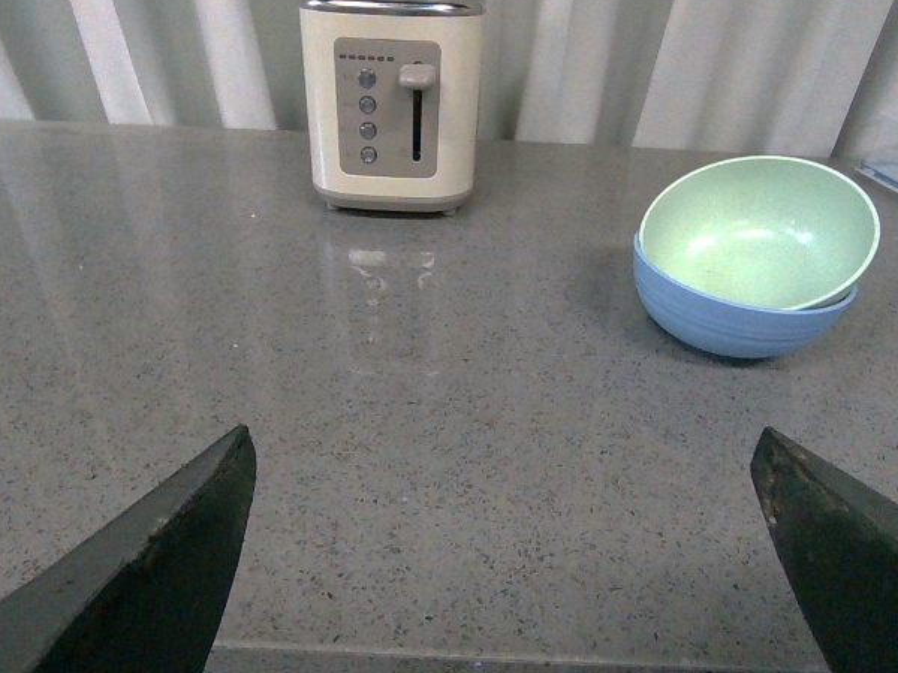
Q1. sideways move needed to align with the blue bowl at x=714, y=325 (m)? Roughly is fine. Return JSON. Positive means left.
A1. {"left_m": -0.15}

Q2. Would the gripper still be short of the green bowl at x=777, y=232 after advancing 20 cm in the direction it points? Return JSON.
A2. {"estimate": true}

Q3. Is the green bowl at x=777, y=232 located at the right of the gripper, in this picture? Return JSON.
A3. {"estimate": true}

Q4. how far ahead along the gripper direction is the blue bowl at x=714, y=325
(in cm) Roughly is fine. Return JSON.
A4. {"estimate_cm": 23}

